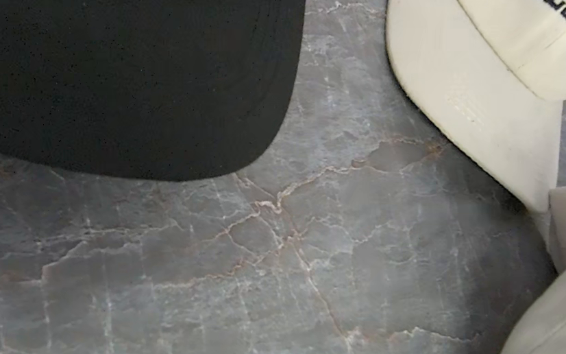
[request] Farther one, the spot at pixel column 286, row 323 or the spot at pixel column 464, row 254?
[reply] the spot at pixel column 464, row 254
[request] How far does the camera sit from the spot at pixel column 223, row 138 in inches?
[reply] 6.9 inches
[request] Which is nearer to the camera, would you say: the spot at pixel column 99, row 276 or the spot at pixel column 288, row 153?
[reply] the spot at pixel column 99, row 276
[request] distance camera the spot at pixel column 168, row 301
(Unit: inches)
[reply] 6.8 inches
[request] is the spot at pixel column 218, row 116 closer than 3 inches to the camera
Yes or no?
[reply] no
